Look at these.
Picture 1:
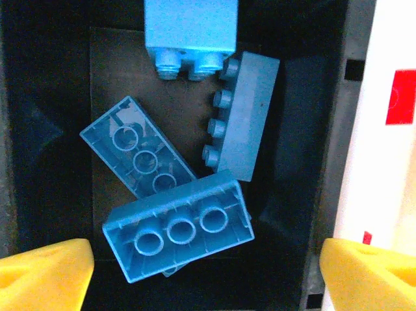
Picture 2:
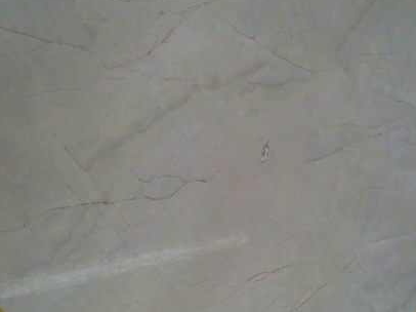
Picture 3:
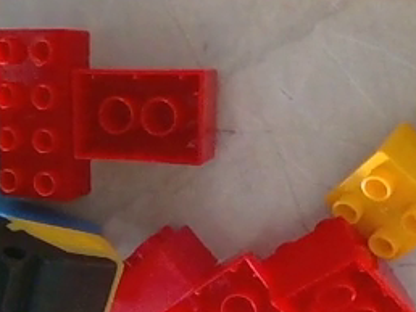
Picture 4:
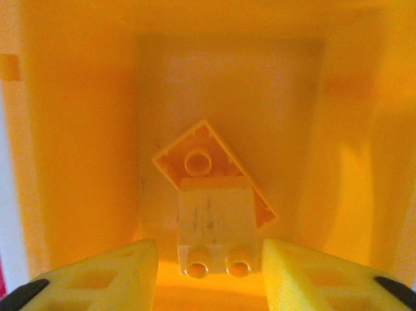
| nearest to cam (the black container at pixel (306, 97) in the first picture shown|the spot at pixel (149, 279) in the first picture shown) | black container at pixel (306, 97) in the first picture shown |
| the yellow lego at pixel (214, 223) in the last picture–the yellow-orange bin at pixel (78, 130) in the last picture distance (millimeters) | 64 |
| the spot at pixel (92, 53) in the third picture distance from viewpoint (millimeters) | 245 |
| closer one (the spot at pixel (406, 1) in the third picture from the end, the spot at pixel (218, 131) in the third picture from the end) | spot at pixel (218, 131) in the third picture from the end |
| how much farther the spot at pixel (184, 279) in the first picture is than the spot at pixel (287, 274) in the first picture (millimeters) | 45 |
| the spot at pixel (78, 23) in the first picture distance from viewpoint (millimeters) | 123 |
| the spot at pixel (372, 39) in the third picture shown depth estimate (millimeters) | 219 |
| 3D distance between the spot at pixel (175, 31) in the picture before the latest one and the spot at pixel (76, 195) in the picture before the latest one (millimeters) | 71 |
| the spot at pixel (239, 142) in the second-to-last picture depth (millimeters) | 235 |
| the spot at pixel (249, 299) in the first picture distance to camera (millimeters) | 147 |
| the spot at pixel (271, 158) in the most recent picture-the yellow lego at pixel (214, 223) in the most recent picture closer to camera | yellow lego at pixel (214, 223) in the most recent picture |
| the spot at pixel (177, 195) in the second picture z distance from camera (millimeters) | 199 |
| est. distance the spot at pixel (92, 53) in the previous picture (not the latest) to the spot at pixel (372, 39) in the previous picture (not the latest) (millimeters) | 101 |
